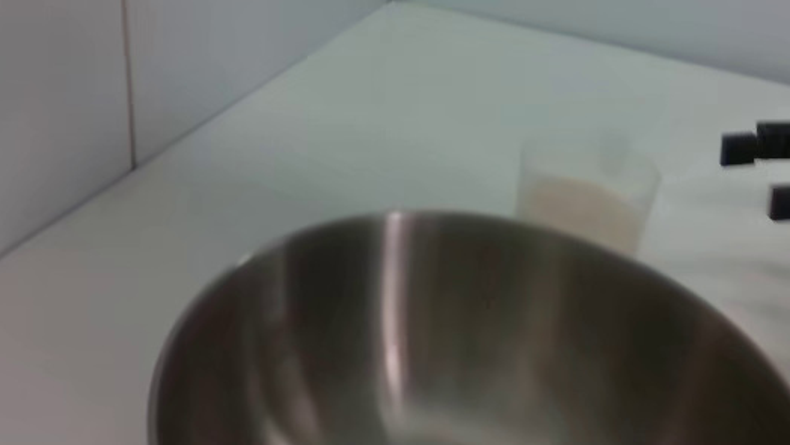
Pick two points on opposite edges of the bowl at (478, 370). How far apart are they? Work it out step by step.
Actual size: about 21.4 cm
Edges: (163, 350), (759, 350)
Apparent size = 759 - 163 = 596 px
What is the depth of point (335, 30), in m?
0.795
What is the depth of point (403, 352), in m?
0.412
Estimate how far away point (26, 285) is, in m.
0.482
